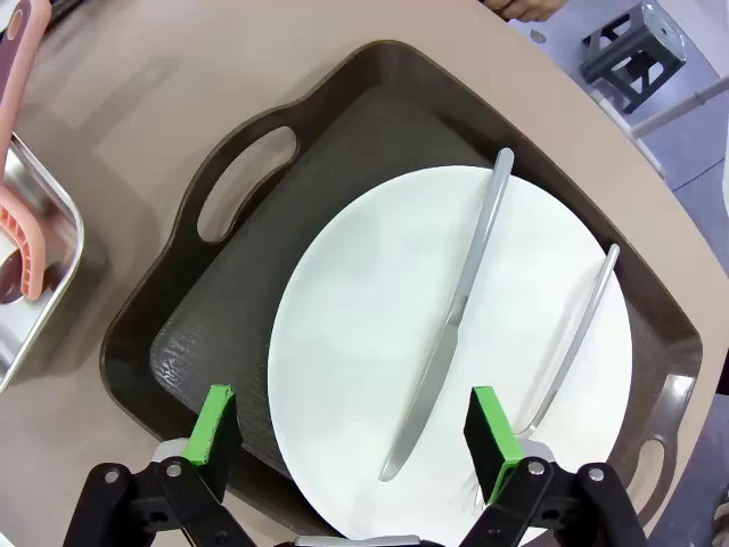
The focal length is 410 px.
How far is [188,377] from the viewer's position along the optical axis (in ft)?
0.727

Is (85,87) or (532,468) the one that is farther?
(85,87)

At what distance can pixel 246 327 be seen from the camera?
23.3 centimetres

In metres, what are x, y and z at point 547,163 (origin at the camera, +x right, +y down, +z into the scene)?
(0.126, -0.081, 0.261)

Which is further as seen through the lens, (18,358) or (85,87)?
(85,87)

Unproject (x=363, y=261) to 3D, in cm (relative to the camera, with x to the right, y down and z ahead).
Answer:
(-0.2, -1.1, 23.5)

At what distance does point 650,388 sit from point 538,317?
0.506 ft

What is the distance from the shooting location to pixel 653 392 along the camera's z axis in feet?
0.971

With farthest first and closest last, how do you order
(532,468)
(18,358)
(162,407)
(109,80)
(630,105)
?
1. (630,105)
2. (109,80)
3. (162,407)
4. (18,358)
5. (532,468)

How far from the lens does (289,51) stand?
259mm

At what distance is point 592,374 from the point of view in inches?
10.39

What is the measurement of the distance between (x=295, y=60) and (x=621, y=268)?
0.292 m

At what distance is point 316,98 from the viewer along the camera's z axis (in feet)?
0.772

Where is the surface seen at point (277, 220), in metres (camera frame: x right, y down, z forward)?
(-0.054, -0.036, 0.244)

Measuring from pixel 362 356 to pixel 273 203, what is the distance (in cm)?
10.6

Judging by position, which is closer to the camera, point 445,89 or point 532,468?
point 532,468

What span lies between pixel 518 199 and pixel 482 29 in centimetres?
16.5

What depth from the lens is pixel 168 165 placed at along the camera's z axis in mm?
233

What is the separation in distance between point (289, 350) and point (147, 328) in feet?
0.278

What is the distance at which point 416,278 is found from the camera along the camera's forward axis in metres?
0.246

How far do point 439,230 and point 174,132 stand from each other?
0.182 meters

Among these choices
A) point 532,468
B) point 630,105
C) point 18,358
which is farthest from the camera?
point 630,105

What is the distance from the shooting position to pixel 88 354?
0.209 meters
